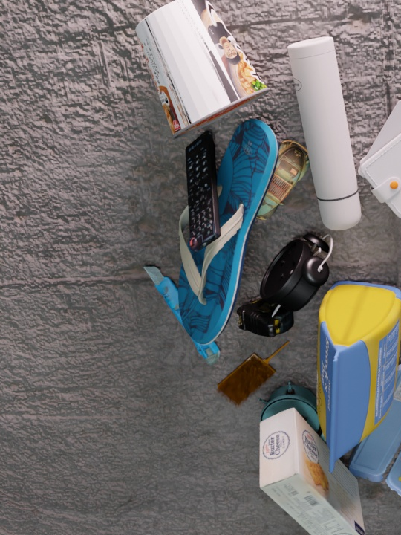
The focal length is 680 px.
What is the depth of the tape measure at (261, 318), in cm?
90.6
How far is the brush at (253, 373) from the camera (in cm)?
97.5
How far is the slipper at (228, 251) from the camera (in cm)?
83.9
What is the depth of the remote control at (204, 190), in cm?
80.8
